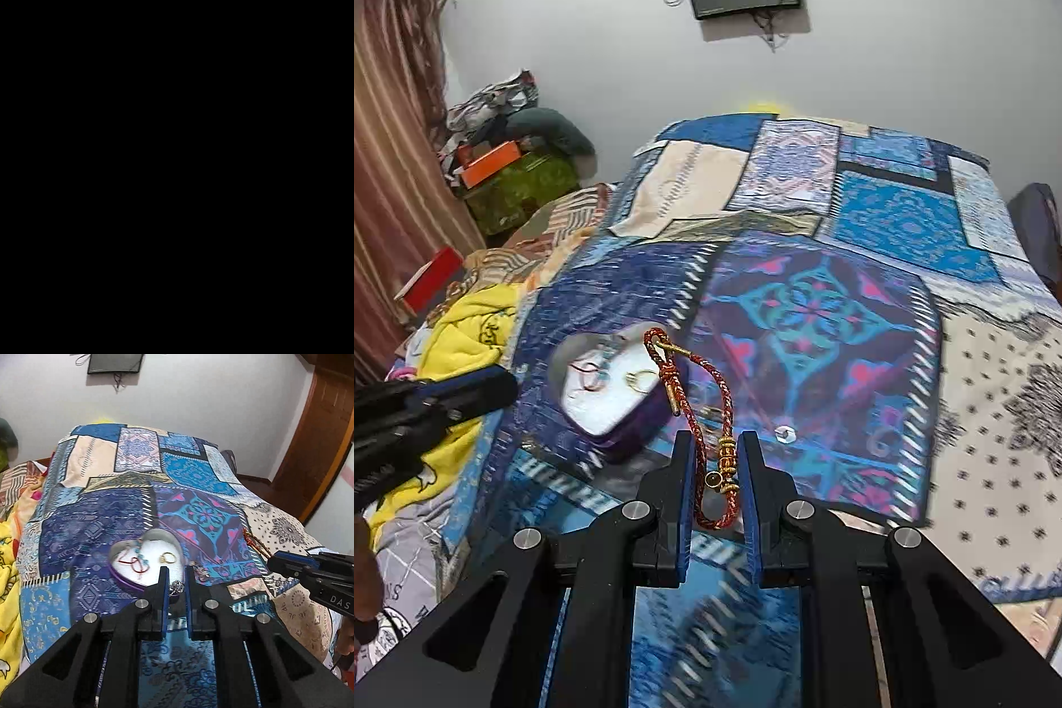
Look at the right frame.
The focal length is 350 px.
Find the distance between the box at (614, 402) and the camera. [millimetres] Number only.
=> 223
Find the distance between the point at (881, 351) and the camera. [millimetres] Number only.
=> 227
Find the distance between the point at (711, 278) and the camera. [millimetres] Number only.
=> 303
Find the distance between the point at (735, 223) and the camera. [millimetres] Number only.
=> 396
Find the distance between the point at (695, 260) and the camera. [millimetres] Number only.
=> 316
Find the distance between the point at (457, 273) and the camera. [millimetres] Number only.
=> 1020
